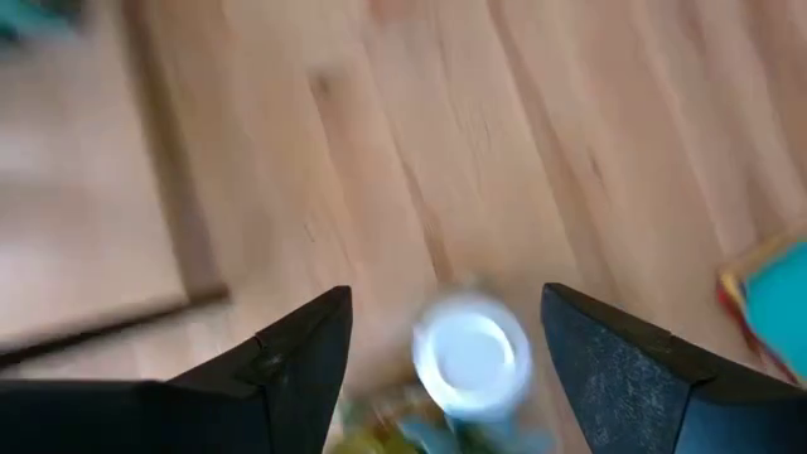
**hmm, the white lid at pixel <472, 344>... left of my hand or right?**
The answer is right.

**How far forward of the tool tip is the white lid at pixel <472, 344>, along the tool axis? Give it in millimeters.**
It's 38 mm.

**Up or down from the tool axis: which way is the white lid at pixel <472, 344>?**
Move down.

